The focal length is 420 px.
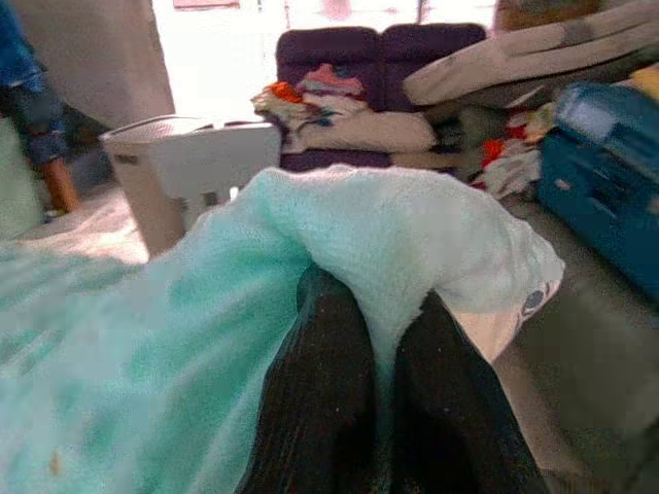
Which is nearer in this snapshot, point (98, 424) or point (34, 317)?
point (98, 424)

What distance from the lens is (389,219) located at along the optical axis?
3.11 inches

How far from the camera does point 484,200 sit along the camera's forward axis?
0.109 metres

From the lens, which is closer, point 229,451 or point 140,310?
point 229,451

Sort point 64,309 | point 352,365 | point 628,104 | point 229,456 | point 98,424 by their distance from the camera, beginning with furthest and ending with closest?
point 628,104, point 64,309, point 98,424, point 229,456, point 352,365

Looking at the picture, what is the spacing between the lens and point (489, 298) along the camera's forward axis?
0.108 m

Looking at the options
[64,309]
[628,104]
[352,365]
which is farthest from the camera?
[628,104]

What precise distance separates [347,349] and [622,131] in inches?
39.44

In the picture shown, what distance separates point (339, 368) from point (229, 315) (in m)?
0.051

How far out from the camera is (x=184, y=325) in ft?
0.354

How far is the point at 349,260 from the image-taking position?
7.5 centimetres

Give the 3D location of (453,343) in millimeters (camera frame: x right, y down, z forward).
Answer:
(19, 16, 64)

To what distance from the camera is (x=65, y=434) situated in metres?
0.111

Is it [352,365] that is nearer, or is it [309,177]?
[352,365]

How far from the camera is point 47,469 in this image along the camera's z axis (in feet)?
0.349

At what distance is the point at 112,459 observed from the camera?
9.6 cm

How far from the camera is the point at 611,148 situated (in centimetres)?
86.2

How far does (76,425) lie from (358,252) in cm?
9.3

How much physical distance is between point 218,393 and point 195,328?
19 millimetres

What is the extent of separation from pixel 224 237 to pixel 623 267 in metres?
0.949

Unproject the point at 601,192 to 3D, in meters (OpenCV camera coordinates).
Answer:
(0.581, -0.101, 0.881)

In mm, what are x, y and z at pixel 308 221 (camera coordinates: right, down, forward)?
(-4, -4, 88)
